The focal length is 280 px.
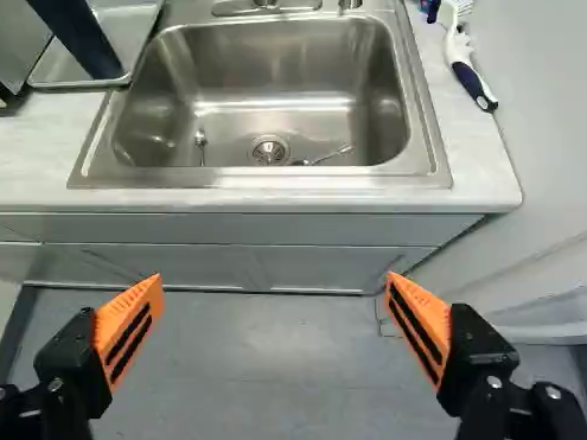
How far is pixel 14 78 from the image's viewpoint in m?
0.508

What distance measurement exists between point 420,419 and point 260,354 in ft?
2.066

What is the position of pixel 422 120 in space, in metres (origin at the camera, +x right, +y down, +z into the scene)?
(0.219, -0.171, 0.500)

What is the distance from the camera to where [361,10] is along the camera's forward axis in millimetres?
643

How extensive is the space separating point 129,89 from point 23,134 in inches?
8.81

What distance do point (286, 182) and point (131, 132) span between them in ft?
1.146

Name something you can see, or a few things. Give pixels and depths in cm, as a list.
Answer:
- metal tray (128, 17): 66.3 cm
- dark tumbler (77, 29): 47.0 cm
- steel sink (273, 176): 46.0 cm
- white-handled brush (461, 52): 54.7 cm

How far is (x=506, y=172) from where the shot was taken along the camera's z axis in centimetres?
45.4

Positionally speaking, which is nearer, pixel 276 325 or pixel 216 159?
pixel 216 159

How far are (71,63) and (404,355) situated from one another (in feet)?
4.639

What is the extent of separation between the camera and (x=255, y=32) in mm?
659

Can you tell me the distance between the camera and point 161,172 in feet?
1.540

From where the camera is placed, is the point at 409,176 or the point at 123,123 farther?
the point at 123,123

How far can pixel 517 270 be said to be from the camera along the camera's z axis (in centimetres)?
44.9

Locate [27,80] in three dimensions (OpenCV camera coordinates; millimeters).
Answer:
(-555, -293, 537)

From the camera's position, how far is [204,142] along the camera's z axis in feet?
2.495

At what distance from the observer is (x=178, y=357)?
3.746ft

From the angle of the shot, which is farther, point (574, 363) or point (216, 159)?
point (574, 363)
